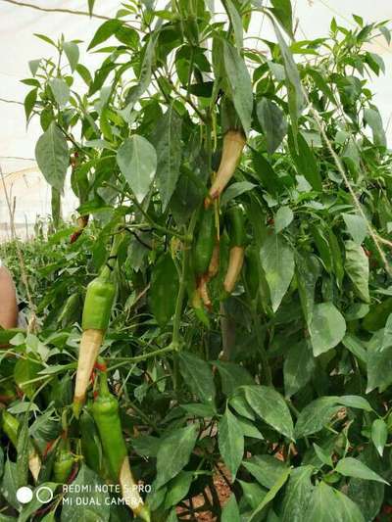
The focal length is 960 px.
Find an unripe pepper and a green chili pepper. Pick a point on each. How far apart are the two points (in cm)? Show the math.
Unripe pepper: pixel (93, 331), depth ≈ 102.1 cm
Green chili pepper: pixel (117, 448), depth ≈ 104.4 cm
Offset across the image ≈ 13.0 cm
Depth offset = 104.4 − 102.1 = 2.3 cm
Straight-line distance = √(offset across the image² + depth offset²) = √(13.0² + 2.3²) = 13.2 cm
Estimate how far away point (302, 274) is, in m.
1.106
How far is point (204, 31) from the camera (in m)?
1.015
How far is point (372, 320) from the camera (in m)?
1.161
